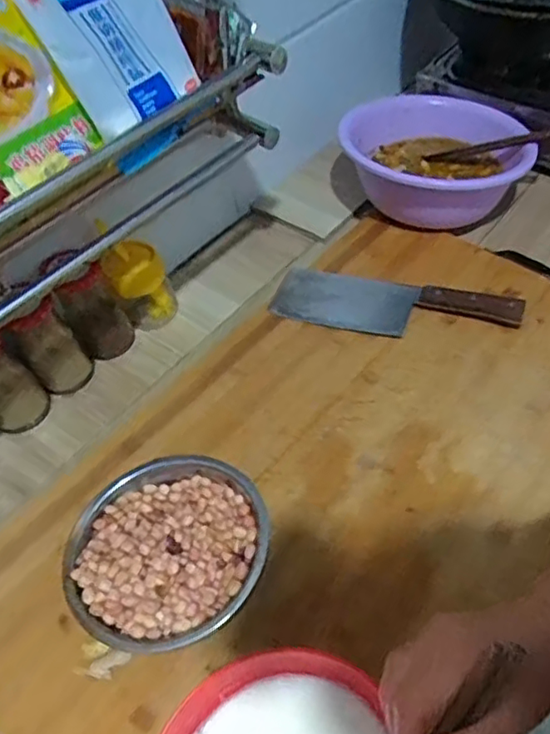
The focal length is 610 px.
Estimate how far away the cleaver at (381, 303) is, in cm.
72.4
